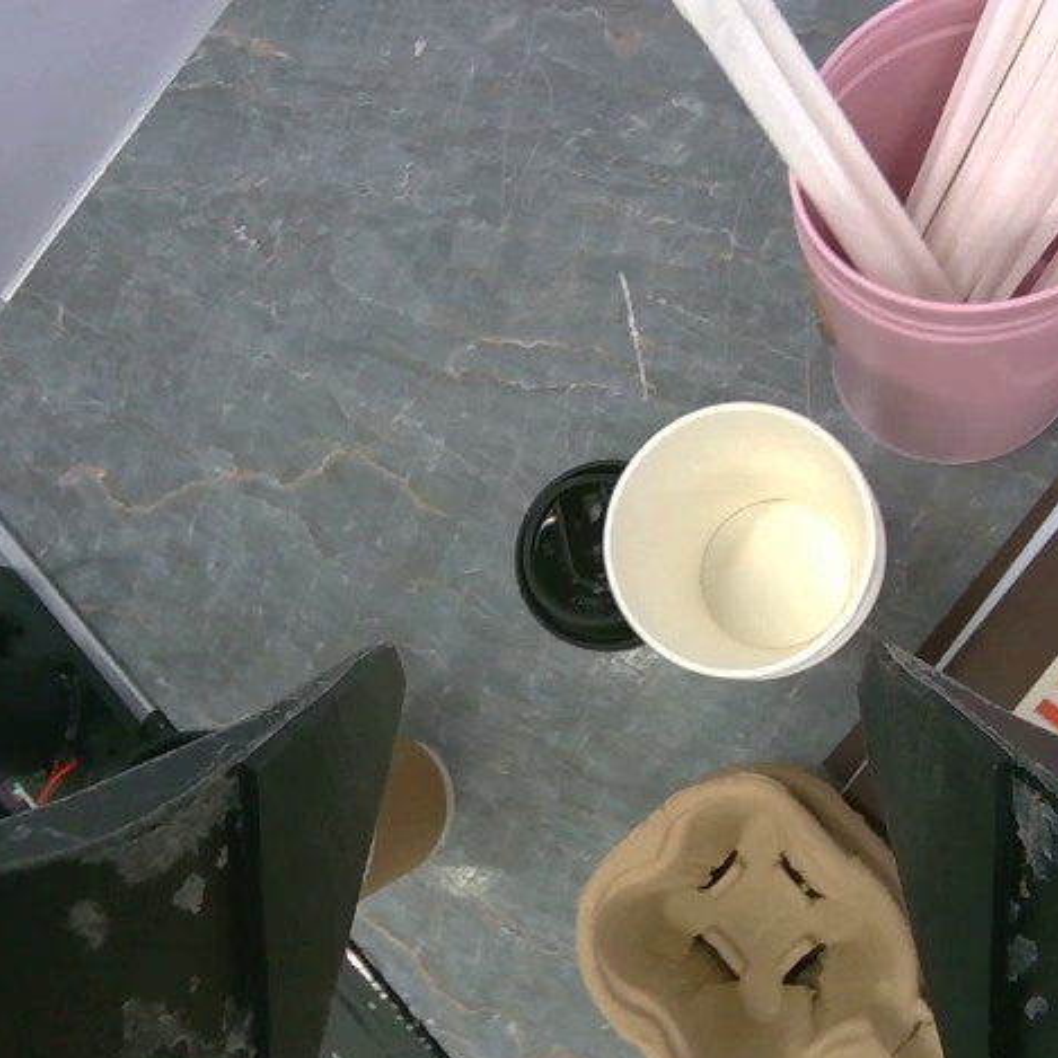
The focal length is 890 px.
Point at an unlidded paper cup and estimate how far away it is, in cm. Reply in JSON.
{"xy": [743, 519], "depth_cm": 36.7}
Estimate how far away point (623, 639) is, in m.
0.401
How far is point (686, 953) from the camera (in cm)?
33.2
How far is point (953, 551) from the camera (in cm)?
37.3
